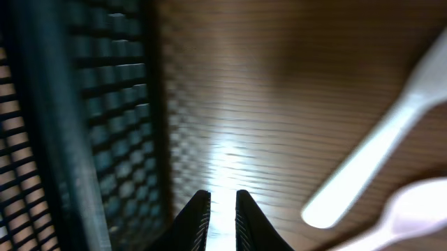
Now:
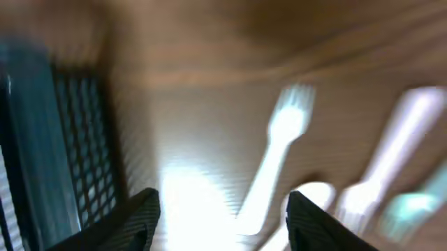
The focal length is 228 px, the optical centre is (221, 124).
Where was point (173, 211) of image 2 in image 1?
[215, 173]
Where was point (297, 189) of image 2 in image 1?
[417, 182]
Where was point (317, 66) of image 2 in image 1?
out of view
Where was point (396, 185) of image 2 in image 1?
out of view
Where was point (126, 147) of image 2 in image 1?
[165, 68]
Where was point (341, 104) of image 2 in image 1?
out of view
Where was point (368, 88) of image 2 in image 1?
out of view
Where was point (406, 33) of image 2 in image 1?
out of view
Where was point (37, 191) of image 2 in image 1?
[41, 108]
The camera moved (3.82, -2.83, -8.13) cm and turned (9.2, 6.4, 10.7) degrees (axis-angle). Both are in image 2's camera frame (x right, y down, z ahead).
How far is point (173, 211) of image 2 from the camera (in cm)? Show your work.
Match in image 1: (215, 173)
Lens distortion: small
With the camera's turn undone = (215, 173) rotated by (-9.2, -6.4, -10.7) degrees = (202, 216)
Shift in x = 202 - 173 = 29 px
Pixels from centre = 202 - 221 = -19 px
Depth = (focal length · move right - pixels from centre · move ahead) / shift = (228 · 3.82 - (-19) · (-8.13)) / 29 = (870.96 - 154.47) / 29 = 716.49 / 29 = 24.7 cm
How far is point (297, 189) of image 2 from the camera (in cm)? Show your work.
Match in image 1: (417, 182)
Lens distortion: small
With the camera's turn undone = (417, 182) rotated by (-9.2, -6.4, -10.7) degrees = (393, 181)
Shift in x = 393 - 297 = 96 px
Pixels from centre = 393 - 221 = 172 px
Depth = (focal length · move right - pixels from centre · move ahead) / shift = (228 · 3.82 - 172 · (-8.13)) / 96 = (870.96 - (-1398.36)) / 96 = 2269.32 / 96 = 23.6 cm
